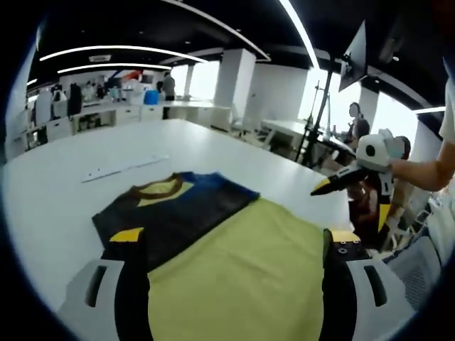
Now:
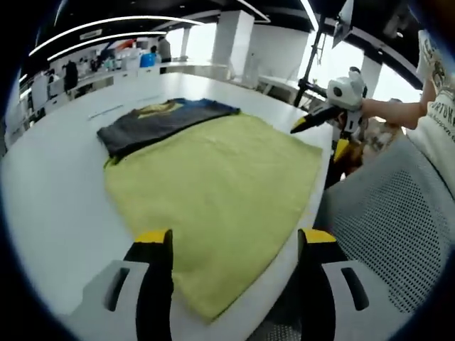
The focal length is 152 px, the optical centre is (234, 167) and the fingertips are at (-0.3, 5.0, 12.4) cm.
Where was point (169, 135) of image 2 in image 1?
[181, 249]
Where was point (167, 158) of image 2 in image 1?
[184, 289]
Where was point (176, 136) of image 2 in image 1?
[190, 251]
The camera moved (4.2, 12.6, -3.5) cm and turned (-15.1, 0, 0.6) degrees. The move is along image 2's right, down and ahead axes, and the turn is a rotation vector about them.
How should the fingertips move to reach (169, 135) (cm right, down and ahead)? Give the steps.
Match in image 1: (181, 249)
Lens distortion: too large to triangulate
Estimated depth ≈ 25.3 cm
Right of the camera ≈ -11.7 cm
Down from the camera ≈ -5.9 cm
From the fingertips = (right, down, depth) - fingertips = (-11.7, -5.9, 25.3) - (-0.3, 5.0, 12.4) = (-11.4, -10.9, 12.9) cm
Between the fingers? no
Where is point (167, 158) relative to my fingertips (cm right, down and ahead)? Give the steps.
Match in image 1: (184, 289)
Lens distortion: too large to triangulate
Estimated depth ≈ 20.9 cm
Right of the camera ≈ -9.9 cm
Down from the camera ≈ -1.4 cm
From the fingertips = (right, down, depth) - fingertips = (-9.9, -1.4, 20.9) - (-0.3, 5.0, 12.4) = (-9.6, -6.4, 8.5) cm
Between the fingers? no
